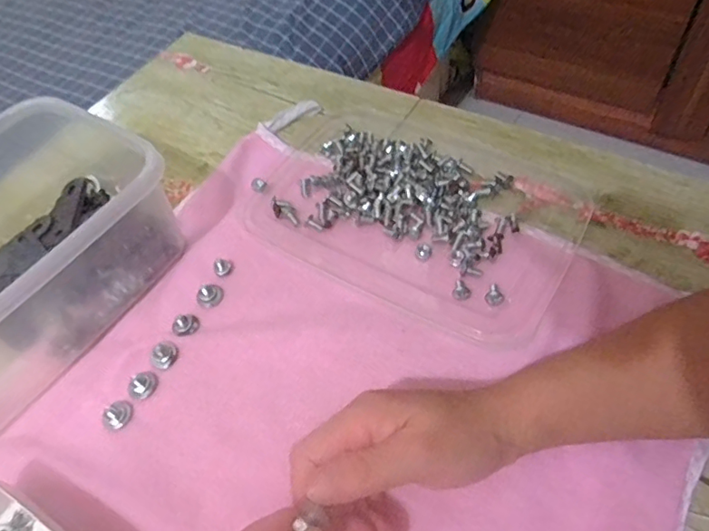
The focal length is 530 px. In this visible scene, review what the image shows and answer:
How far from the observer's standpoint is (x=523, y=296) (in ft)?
1.149

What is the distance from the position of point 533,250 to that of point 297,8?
2.015 ft

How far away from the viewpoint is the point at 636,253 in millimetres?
368

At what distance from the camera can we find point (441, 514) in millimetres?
283

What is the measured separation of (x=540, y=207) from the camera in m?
0.396

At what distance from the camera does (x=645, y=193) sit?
399 mm

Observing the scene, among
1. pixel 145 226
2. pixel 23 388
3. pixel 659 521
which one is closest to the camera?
pixel 659 521

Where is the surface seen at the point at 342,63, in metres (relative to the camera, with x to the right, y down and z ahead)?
(-0.019, -0.315, 0.834)

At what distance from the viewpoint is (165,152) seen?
482 mm

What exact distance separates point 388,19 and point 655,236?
2.237 feet

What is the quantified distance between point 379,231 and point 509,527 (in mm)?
205

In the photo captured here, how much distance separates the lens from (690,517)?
274mm

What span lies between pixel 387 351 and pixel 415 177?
0.144m

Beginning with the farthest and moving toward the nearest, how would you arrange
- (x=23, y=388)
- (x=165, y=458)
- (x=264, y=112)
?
(x=264, y=112) > (x=23, y=388) > (x=165, y=458)

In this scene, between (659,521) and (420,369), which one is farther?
(420,369)

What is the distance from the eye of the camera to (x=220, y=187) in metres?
0.432

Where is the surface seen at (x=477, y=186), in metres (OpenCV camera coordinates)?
(0.094, -0.060, 0.406)

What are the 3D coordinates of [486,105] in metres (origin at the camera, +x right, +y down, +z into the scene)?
(0.451, -0.547, 1.822)

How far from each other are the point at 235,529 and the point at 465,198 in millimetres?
263

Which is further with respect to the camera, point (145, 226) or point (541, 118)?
point (541, 118)

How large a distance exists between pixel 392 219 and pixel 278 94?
0.209 meters

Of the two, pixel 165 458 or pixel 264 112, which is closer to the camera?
pixel 165 458

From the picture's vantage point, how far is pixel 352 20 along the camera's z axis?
84.4cm
